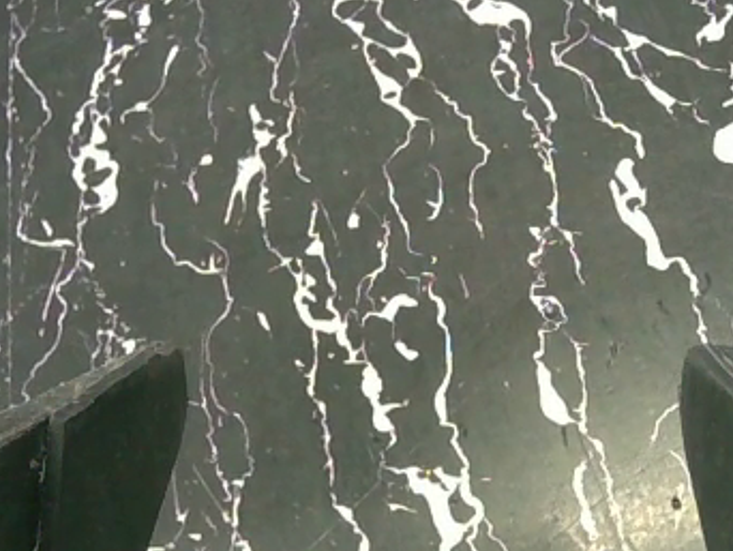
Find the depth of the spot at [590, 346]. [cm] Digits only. 32.3
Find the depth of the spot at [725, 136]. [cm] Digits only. 33.3
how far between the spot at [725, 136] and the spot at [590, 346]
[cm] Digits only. 10.5
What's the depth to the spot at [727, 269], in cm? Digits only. 31.3
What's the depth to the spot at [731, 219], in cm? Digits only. 31.9
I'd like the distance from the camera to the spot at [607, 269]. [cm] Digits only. 33.1
